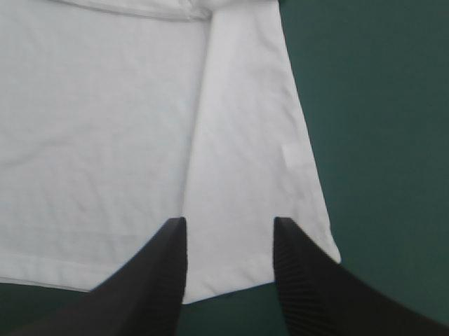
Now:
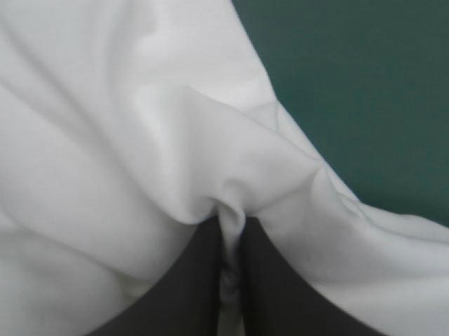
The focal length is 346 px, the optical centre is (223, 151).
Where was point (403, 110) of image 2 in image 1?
[371, 163]
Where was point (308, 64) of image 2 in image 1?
[328, 141]
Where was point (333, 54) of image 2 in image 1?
[339, 137]
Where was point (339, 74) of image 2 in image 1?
[342, 146]
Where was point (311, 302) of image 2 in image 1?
on the gripper
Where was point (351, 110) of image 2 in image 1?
[347, 162]
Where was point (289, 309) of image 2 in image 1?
on the gripper
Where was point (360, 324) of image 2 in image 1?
on the gripper
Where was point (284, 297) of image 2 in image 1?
on the gripper
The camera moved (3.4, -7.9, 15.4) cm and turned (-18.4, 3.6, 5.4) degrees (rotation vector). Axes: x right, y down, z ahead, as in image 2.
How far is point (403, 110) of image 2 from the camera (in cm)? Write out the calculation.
Same point in image 1: (371, 163)
Lens distortion: small
Without the rotation = (371, 163) rotated by (18.4, -3.6, -5.4) degrees = (347, 37)
Shift in y = 37 − 110 = -73 px
Pixels from centre = 37 − 151 = -114 px
Depth = (focal length × move down − pixels from centre × move ahead) / shift = (346 × (-7.9) − (-114) × 15.4) / (-73) = (-2733.4 − (-1755.6)) / (-73) = -977.8 / (-73) = 13.4 cm
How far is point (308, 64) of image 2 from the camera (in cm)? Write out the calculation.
Same point in image 1: (328, 141)
Lens distortion: small
Without the rotation = (328, 141) rotated by (18.4, -3.6, -5.4) degrees = (304, 16)
Shift in y = 16 − 64 = -48 px
Pixels from centre = 16 − 151 = -135 px
Depth = (focal length × move down − pixels from centre × move ahead) / shift = (346 × (-7.9) − (-135) × 15.4) / (-48) = (-2733.4 − (-2079)) / (-48) = -654.4 / (-48) = 13.6 cm
